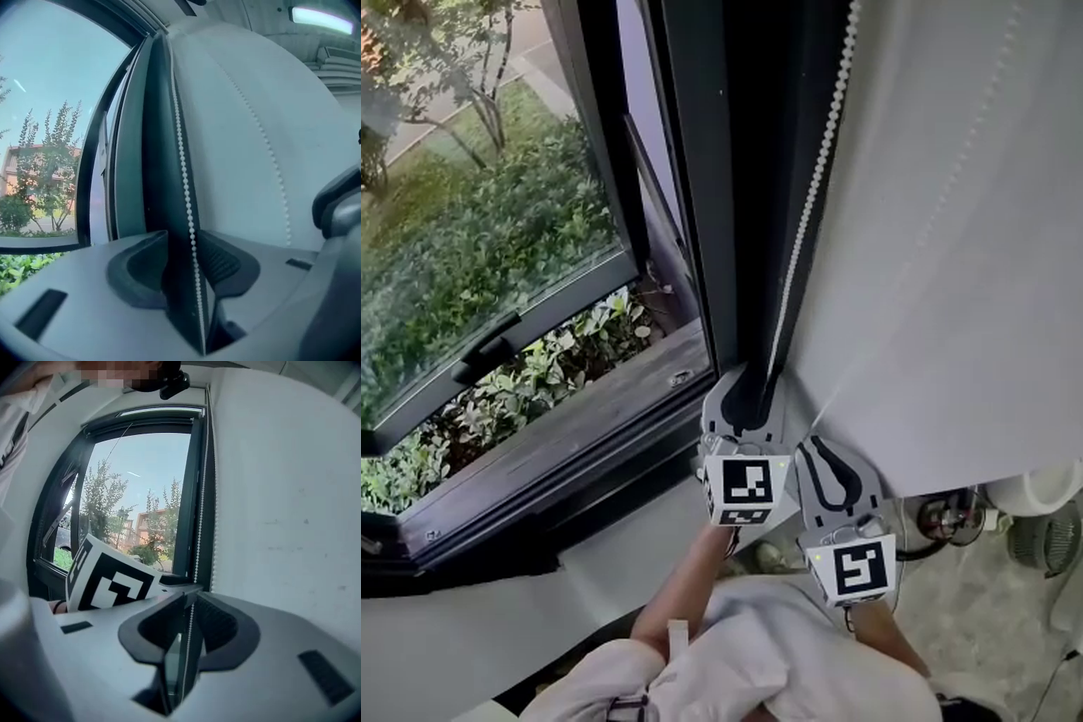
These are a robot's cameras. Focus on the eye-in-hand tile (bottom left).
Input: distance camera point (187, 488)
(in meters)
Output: 0.270 meters
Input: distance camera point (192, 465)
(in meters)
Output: 0.280 meters
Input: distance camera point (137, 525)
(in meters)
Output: 0.476 meters
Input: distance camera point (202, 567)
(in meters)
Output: 0.208 meters
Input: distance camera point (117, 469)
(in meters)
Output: 0.462 meters
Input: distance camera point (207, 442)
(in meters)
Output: 0.253 meters
